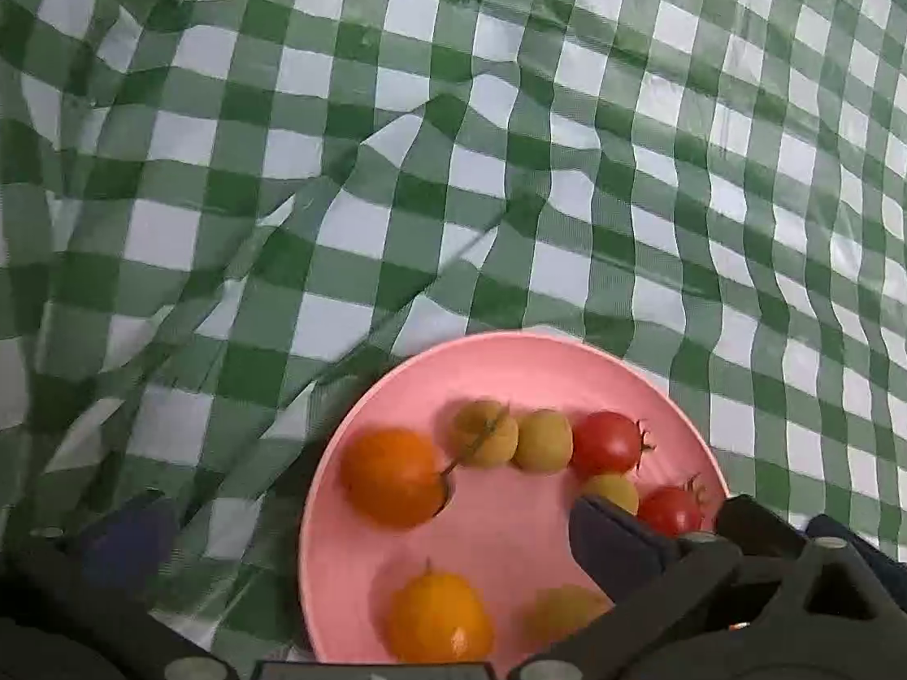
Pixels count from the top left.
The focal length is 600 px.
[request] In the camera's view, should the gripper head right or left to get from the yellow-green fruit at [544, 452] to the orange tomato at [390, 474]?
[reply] Left
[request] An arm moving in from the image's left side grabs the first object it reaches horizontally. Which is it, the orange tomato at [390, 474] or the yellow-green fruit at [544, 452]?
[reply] The orange tomato
